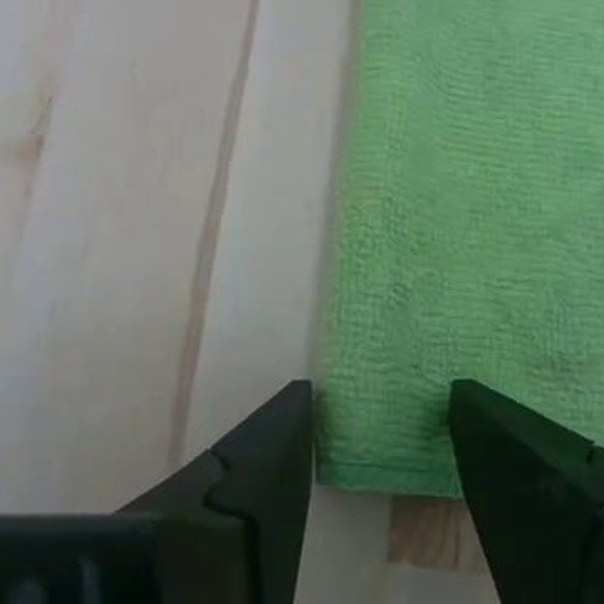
lateral offset of the green towel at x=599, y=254 from the gripper fingers? Tell me briefly. Answer: From here, 49 mm right.
From the wrist camera's point of view, how high or low is the green towel relative to the gripper's aim? Answer in a sentence. Answer: You need 23 mm up.
If the gripper moves 11 mm in the direction it points, is it still short of the green towel, or not? Yes or no? Answer: Yes
